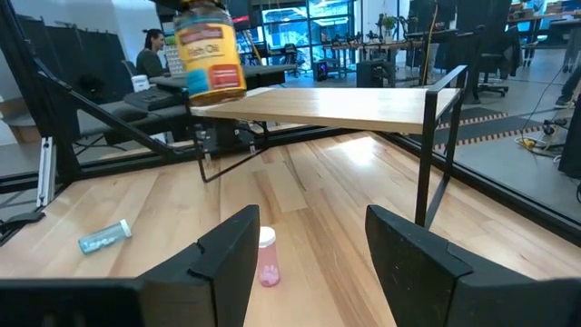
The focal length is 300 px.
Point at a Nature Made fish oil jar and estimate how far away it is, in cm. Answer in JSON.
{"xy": [204, 25], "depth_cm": 34.7}
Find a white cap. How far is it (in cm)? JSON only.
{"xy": [267, 232], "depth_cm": 29.9}
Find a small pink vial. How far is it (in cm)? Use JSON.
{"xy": [269, 276], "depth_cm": 31.1}
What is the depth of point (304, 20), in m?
4.557
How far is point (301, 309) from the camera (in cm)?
28.4
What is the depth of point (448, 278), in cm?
6.0
